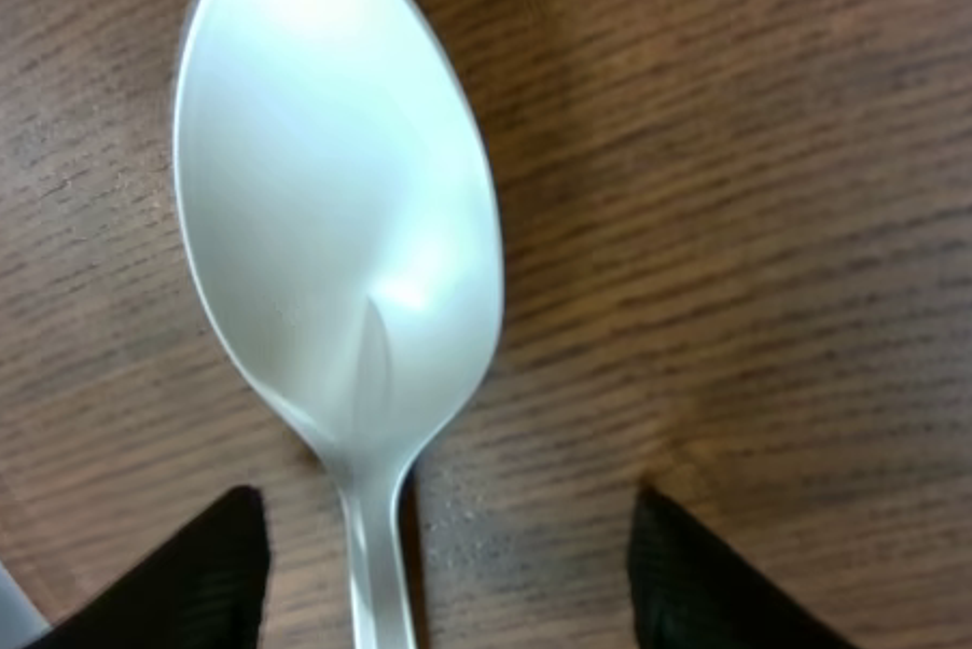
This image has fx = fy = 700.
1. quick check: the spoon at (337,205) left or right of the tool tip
left
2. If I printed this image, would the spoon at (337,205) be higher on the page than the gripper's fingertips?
yes
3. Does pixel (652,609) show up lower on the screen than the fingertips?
yes
